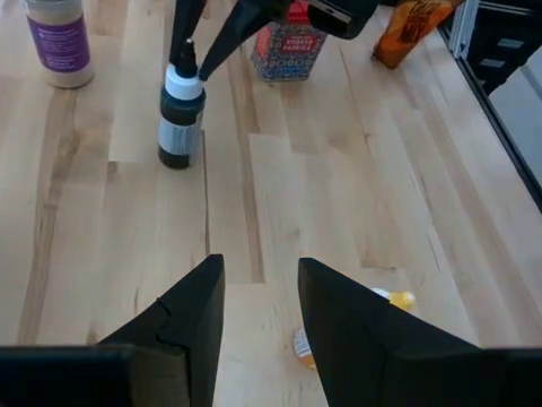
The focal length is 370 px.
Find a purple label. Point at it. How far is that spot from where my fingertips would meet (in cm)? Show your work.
Where the fingertips would meet: pixel (262, 271), depth: about 11.0 cm
Purple label: pixel (61, 40), depth: about 31.1 cm
Forward = object depth - fingertip depth = 31.1 - 11.0 = 20.1 cm
Right of the fingertips: about -15.4 cm
Down from the fingertips: about -16.2 cm
Total distance = sqrt(forward^2 + right^2 + down^2) = sqrt(20.1^2 + (-15.4)^2 + (-16.2)^2) = 30.1 cm
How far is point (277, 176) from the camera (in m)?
0.35
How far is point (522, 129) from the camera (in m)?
1.86
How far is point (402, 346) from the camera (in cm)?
5.8
